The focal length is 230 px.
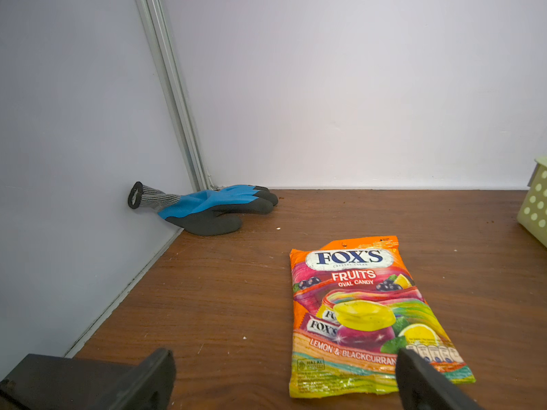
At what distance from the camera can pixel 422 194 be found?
0.421 metres

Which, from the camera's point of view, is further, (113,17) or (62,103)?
(113,17)

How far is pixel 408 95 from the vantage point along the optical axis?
0.406 meters

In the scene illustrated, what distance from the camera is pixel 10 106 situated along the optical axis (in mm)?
230

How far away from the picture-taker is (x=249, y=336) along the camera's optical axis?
0.220m

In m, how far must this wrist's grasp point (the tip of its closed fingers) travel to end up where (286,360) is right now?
0.129

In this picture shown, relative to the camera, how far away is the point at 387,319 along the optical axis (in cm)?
20.0

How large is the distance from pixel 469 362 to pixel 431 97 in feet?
1.264

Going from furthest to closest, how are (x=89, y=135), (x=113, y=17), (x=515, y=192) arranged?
(x=515, y=192) > (x=113, y=17) > (x=89, y=135)

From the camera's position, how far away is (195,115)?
0.498 metres

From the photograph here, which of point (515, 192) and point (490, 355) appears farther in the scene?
point (515, 192)

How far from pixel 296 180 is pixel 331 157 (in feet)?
0.298

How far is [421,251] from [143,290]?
0.360m

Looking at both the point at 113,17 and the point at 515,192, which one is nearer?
the point at 113,17

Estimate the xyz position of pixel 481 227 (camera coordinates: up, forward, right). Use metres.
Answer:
(-0.031, 0.324, 0.303)

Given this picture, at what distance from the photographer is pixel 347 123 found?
17.64 inches

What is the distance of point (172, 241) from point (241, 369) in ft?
0.781

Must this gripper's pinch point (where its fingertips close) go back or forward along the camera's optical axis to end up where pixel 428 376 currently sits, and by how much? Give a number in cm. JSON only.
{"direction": "back", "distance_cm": 2.3}

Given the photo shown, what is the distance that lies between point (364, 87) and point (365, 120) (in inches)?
2.09

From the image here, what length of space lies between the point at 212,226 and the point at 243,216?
2.32 inches

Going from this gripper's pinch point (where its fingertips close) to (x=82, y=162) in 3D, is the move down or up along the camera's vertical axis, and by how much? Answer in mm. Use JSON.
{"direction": "up", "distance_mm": 104}

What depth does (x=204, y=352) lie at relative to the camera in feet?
0.693

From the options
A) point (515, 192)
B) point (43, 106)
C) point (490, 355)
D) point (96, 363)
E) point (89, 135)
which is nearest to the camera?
point (490, 355)

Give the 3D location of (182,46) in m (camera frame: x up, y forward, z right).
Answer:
(0.273, 0.448, -0.167)

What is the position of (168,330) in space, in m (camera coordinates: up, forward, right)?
(-0.122, 0.235, -0.108)

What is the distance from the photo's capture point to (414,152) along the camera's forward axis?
1.460 feet

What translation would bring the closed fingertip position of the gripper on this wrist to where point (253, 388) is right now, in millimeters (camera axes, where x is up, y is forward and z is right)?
(-85, 89, -20)
